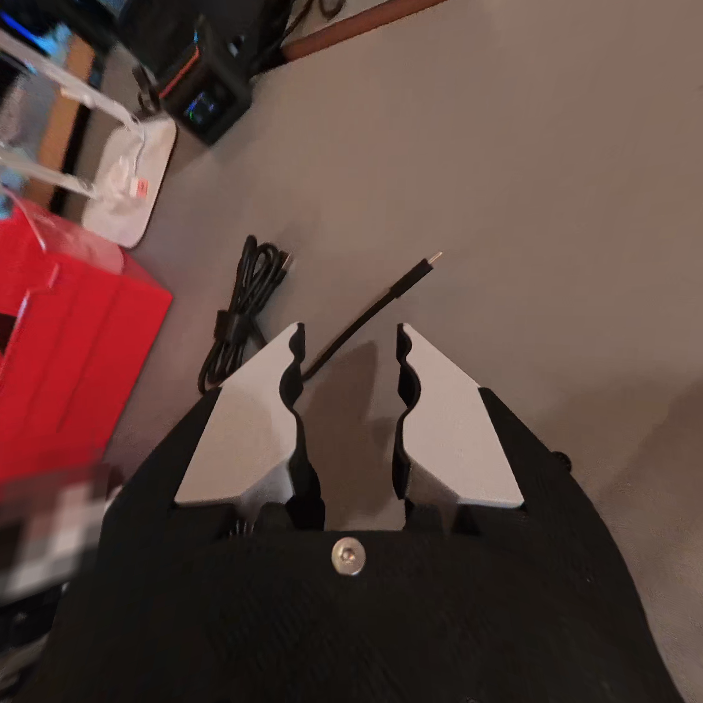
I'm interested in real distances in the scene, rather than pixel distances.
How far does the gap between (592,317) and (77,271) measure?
13.62 inches

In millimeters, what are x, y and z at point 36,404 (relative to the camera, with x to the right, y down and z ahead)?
(-278, 47, 260)

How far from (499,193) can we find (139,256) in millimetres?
402

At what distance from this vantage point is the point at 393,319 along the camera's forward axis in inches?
7.09

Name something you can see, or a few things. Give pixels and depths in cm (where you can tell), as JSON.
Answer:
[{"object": "small lit screen", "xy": [205, 103], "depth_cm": 28.0}, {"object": "broad grey-beige table", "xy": [532, 190], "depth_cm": 15.2}, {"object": "loose black usb-c cable", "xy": [380, 304]}, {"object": "bundled black cable", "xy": [243, 304]}, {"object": "bright red cardboard box", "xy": [76, 342], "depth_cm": 25.9}]

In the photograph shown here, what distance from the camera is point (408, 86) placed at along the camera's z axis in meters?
0.200

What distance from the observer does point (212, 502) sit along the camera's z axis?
0.062 m

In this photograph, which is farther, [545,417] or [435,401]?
[545,417]

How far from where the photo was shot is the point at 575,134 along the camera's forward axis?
14.6 centimetres

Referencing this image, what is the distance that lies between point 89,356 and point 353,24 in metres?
0.364

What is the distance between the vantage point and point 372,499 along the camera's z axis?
0.169 metres

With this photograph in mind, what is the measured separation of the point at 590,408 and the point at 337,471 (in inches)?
5.29

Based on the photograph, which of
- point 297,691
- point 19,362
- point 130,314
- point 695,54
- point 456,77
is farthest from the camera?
point 130,314

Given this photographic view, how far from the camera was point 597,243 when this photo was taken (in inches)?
5.30

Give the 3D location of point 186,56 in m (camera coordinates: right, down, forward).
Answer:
(-0.144, -0.258, 0.258)

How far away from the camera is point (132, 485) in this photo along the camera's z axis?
0.065m

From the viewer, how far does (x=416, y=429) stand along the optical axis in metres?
0.079

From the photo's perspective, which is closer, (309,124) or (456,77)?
(456,77)
